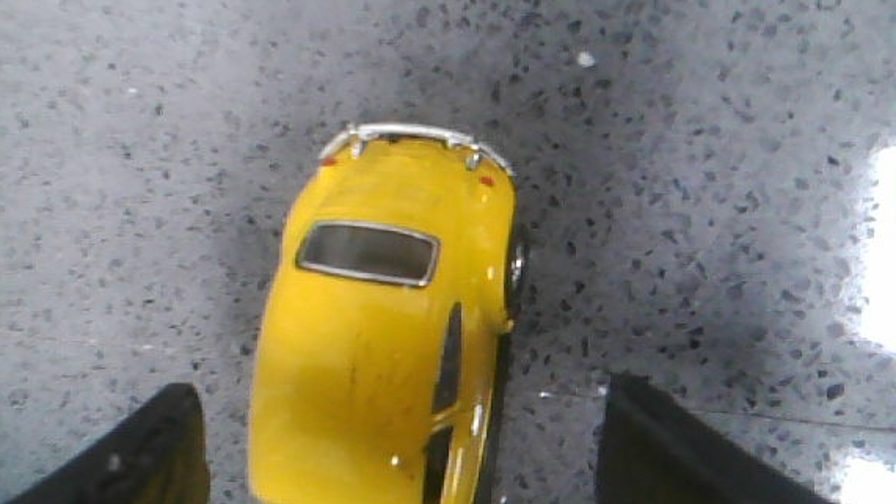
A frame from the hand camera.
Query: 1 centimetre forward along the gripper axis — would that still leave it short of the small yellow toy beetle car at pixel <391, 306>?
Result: Yep
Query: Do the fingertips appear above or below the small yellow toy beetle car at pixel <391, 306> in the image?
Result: Below
